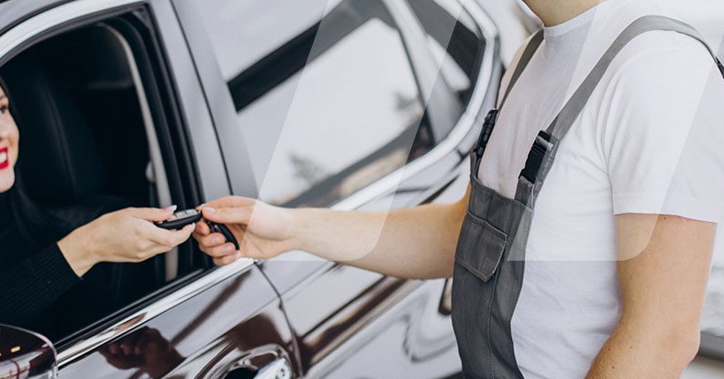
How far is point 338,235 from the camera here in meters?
1.64

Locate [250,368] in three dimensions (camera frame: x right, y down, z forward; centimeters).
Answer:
(-16, 25, 142)

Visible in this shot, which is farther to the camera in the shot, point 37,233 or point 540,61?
point 37,233

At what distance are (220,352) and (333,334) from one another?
0.77 feet

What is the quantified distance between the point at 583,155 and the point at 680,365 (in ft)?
0.92

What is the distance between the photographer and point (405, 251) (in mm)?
1681

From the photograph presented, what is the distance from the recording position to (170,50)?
1.54m

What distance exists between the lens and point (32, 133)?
184 centimetres

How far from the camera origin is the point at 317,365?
60.1 inches

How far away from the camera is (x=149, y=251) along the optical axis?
1.52 m

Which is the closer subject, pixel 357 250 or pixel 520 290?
pixel 520 290

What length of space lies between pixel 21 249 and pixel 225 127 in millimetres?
460

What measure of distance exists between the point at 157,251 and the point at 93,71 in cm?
45

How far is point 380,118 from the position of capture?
6.25 ft

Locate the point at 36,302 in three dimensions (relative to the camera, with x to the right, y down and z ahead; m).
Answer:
(-0.51, 0.18, 1.55)

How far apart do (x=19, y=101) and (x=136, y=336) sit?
0.69 meters

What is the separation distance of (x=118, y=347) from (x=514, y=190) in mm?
577

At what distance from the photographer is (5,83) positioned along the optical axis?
181 cm

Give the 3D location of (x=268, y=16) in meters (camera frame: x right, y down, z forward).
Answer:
(-0.16, -0.30, 1.74)

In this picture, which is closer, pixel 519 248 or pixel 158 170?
pixel 519 248

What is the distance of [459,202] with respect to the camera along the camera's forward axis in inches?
66.6
